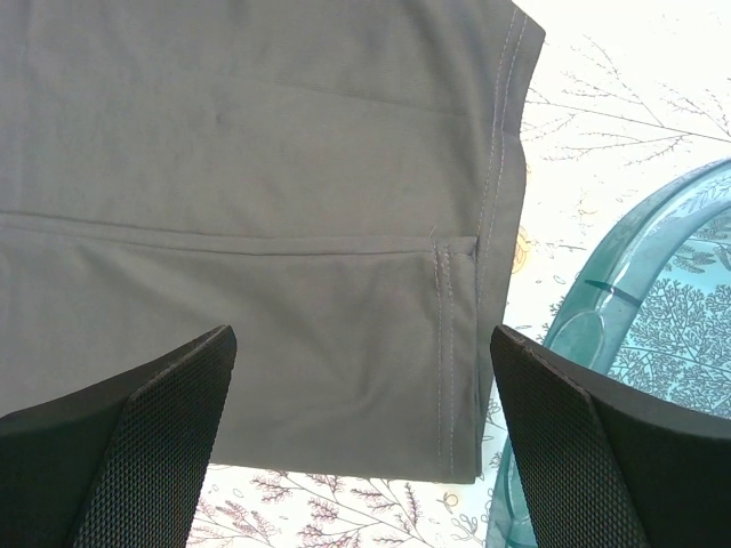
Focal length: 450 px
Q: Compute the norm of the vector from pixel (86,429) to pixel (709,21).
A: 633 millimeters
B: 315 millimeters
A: B
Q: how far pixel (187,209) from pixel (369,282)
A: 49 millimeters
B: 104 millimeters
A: B
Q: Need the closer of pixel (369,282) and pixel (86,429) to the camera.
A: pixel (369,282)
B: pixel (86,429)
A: B
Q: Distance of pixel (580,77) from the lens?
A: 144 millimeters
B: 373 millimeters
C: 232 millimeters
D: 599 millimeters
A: C
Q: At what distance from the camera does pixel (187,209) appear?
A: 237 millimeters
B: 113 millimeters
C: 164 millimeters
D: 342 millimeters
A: A
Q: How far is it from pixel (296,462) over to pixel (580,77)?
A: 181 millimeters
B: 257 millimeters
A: B
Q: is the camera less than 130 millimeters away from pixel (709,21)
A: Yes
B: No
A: B
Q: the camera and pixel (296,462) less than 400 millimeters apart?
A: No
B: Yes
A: B
